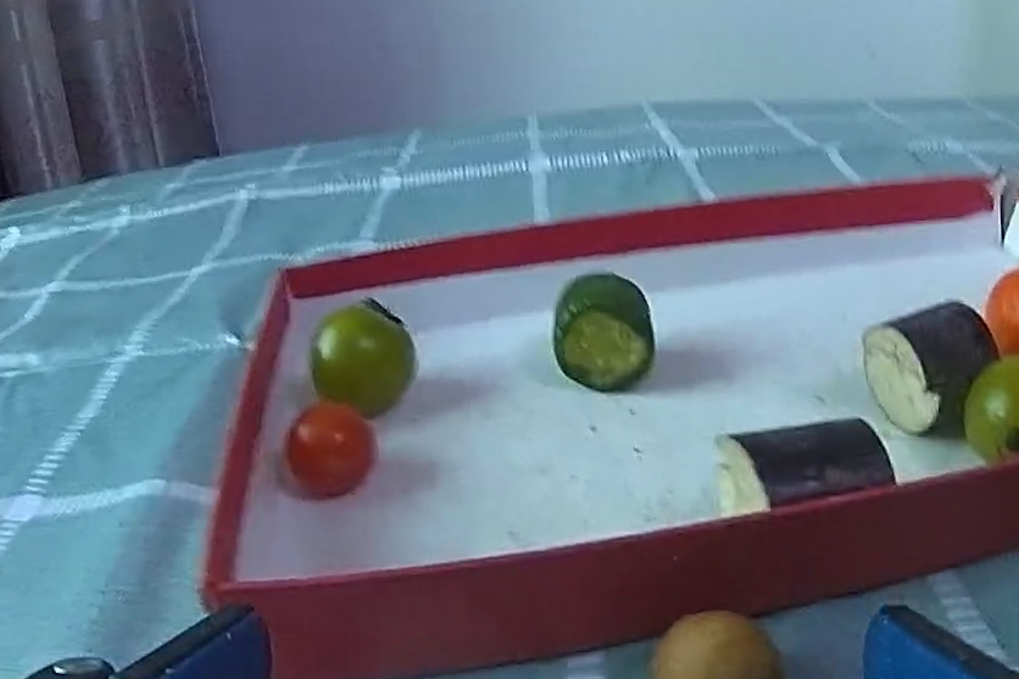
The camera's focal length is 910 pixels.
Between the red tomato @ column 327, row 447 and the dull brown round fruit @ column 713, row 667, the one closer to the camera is the dull brown round fruit.
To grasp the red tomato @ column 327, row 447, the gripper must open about 0.027m.
